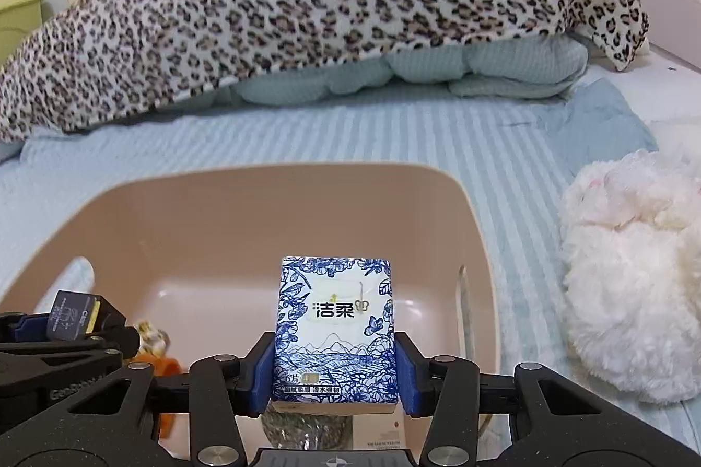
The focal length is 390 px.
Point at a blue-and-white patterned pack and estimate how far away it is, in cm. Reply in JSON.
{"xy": [333, 346], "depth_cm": 12.7}
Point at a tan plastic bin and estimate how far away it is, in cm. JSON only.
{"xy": [185, 254], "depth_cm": 32.6}
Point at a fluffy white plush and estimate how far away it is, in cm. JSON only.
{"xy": [661, 266], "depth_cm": 18.7}
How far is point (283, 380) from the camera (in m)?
0.12
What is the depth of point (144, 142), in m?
0.63
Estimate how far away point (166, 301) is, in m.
0.34
